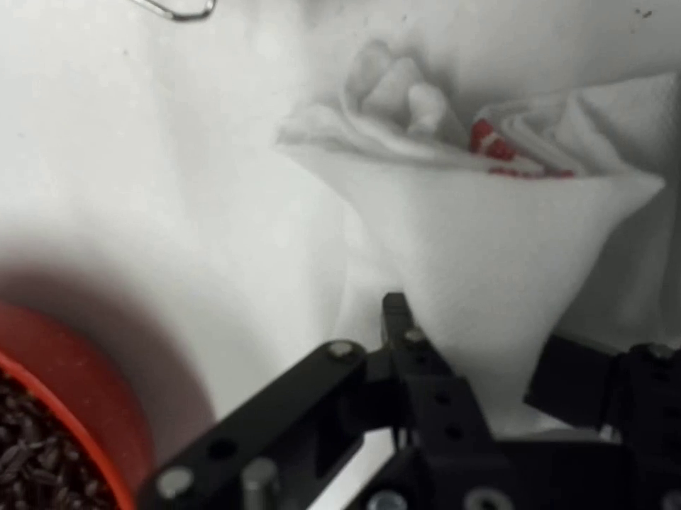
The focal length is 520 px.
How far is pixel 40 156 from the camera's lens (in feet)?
0.647

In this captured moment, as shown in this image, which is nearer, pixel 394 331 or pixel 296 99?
pixel 394 331

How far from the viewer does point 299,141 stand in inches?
5.91

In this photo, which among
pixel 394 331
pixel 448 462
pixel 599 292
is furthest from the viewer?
pixel 599 292

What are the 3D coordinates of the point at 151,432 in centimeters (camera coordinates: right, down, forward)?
(-8.6, 8.1, 23.9)

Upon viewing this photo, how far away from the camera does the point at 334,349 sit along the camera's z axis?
122 millimetres

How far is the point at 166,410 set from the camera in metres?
0.231

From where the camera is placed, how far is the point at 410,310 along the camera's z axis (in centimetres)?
14.4

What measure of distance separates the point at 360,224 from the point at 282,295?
48 mm

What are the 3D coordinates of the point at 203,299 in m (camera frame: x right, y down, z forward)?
(-0.054, 0.018, 0.204)

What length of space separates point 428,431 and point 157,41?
5.87 inches

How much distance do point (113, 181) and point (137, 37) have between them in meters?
0.053

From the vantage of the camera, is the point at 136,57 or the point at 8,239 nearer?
the point at 136,57

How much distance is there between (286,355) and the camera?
0.204 meters

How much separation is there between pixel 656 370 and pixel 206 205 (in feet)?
0.479

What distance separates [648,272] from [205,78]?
5.91 inches

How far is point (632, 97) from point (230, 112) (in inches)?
4.67

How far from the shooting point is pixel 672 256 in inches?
6.16

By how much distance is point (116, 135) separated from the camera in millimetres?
186

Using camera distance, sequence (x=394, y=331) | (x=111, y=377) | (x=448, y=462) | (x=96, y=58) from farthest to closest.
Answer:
(x=111, y=377) → (x=96, y=58) → (x=394, y=331) → (x=448, y=462)

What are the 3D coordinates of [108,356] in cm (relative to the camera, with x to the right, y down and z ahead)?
(-9.7, 4.3, 21.9)

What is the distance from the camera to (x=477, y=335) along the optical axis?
0.410 feet

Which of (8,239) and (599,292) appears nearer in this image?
(599,292)
